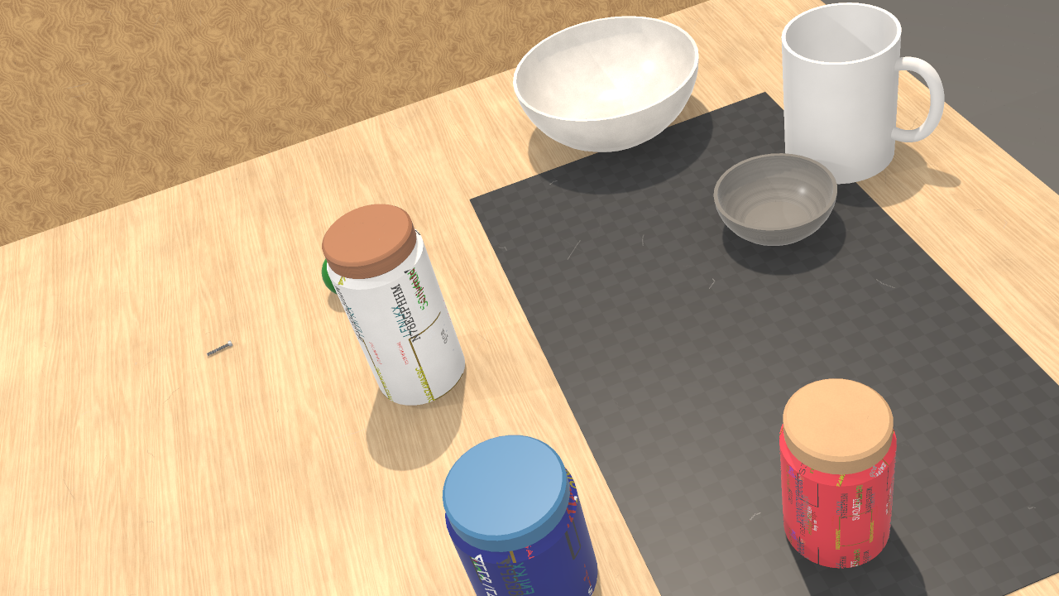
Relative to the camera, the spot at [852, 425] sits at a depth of 547 mm.
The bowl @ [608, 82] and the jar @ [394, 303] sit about 405 mm from each other.
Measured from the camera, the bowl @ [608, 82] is 994 mm away.
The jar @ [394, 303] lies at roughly 688 mm from the camera.
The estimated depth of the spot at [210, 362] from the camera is 842 mm.
